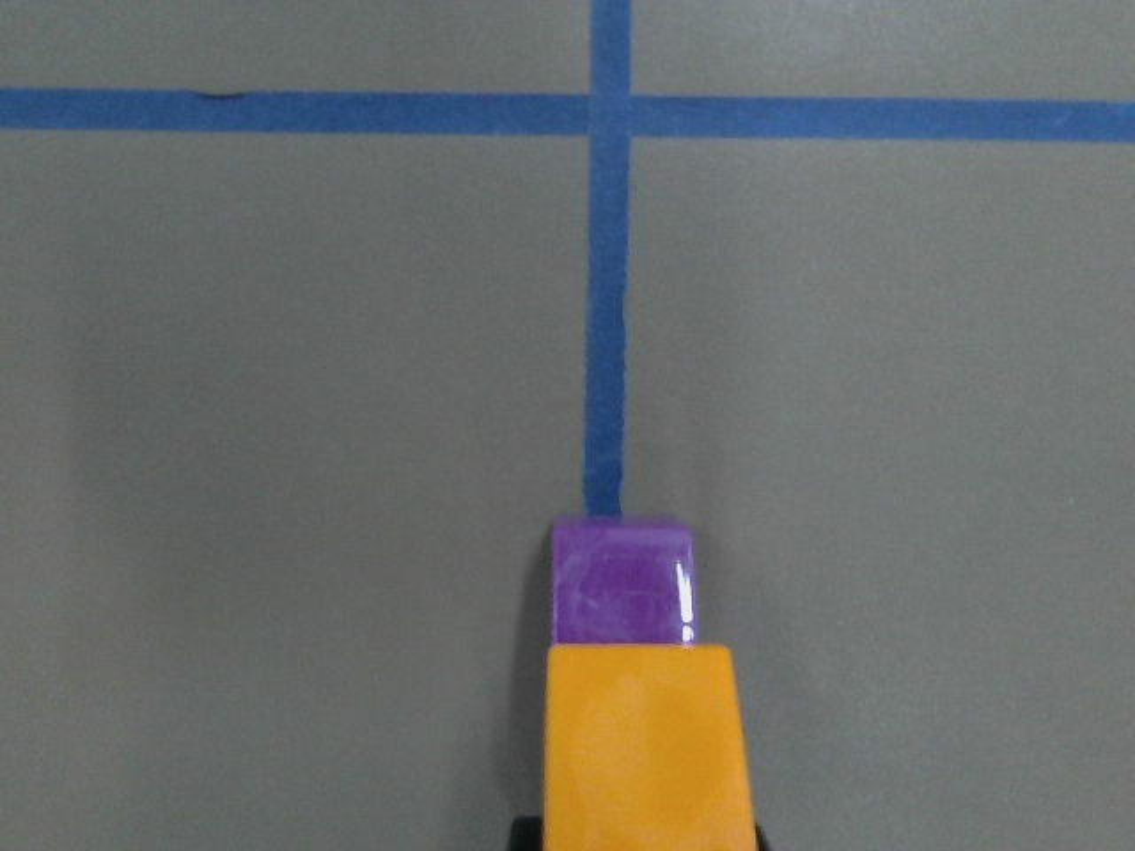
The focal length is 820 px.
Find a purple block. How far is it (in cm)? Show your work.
Pixel: (619, 582)
Opposite edges: (551, 582), (693, 580)
Apparent size = √((693 − 551)² + (582 − 580)²) = 142 px
Physical size ≈ 3.1 cm
Depth = focal length × physical size / apparent size = 820 × 3.1 / 142 = 17.9 cm
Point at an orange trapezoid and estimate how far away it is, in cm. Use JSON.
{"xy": [641, 747], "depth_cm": 13.6}
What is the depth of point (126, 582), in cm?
20.5
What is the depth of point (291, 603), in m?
0.204
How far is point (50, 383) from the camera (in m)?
0.204
